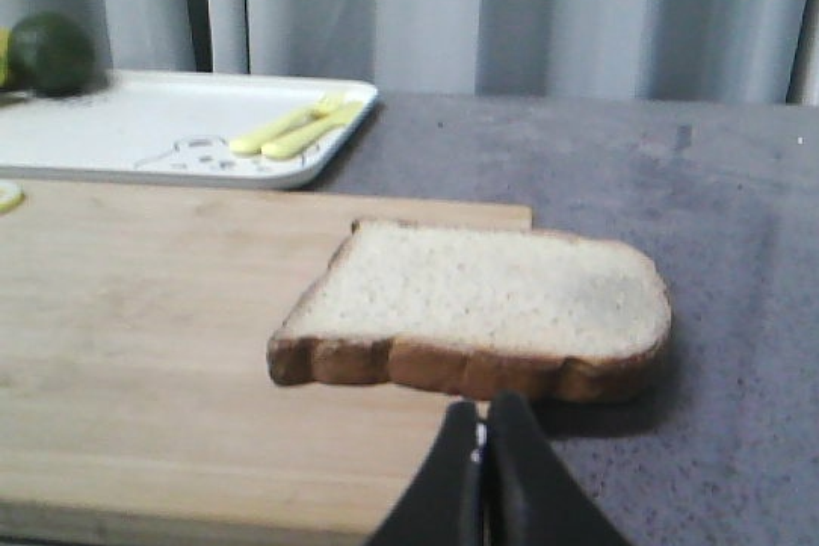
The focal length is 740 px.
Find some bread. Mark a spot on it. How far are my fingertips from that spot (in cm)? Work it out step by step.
Where the fingertips would meet: pixel (497, 454), depth ≈ 11.7 cm
Bread: pixel (538, 313), depth ≈ 27.7 cm
Ahead = object depth - fingertip depth = 27.7 - 11.7 = 16.0 cm
Right of the fingertips ≈ 1.9 cm
Down from the fingertips ≈ -0.8 cm
Distance = √(ahead² + right² + down²) = √(16.0² + 1.9² + (-0.8)²) = 16.1 cm
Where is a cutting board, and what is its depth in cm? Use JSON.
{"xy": [148, 433], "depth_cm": 23.4}
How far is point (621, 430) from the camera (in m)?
0.267
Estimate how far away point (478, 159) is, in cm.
54.9
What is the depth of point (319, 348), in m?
0.256
